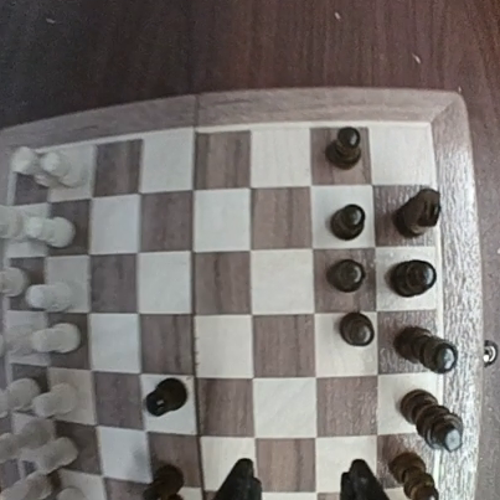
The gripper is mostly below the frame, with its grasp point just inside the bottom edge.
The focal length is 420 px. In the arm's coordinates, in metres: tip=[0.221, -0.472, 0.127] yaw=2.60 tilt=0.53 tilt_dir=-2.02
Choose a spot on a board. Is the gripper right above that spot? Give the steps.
Board: at (199, 258)
Where the gripper would land: (312, 393)
Offset right in the picture ~ -0.055 m
Offset up in the picture ~ 0.064 m
Picture right, in the arm's axes = (cos(yaw), sin(yaw)) = (cos(2.60), sin(2.60)) = (-0.857, 0.516)
Picture up, in the arm's axes = (-sin(yaw), cos(yaw)) = (-0.516, -0.857)
Move = offset right * picture right + offset up * picture up = -0.055 * (-0.857, 0.516) + 0.064 * (-0.516, -0.857) = (0.014, -0.083) m
Target = tip + move = (0.221, -0.472) + (0.014, -0.083) = (0.235, -0.555) m
Distance to move = sqrt(0.014**2 + (-0.083)**2) = 0.084 m
Lined up (within 0.02 m)? 0.084 >= 0.02, so no
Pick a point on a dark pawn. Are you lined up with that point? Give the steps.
Dark pawn: at (168, 397)
Where the gripper would land: (312, 393)
Offset right in the picture ~ -0.064 m
Offset up in the picture ~ -0.001 m
Picture right, in the arm's axes = (cos(yaw), sin(yaw)) = (cos(2.60), sin(2.60)) = (-0.857, 0.516)
Picture up, in the arm's axes = (-sin(yaw), cos(yaw)) = (-0.516, -0.857)
Move = offset right * picture right + offset up * picture up = -0.064 * (-0.857, 0.516) + (-0.001) * (-0.516, -0.857) = (0.055, -0.032) m
Target = tip + move = (0.221, -0.472) + (0.055, -0.032) = (0.276, -0.504) m
Distance to move = sqrt(0.055**2 + (-0.032)**2) = 0.064 m
Lined up (within 0.02 m)? 0.064 >= 0.02, so no
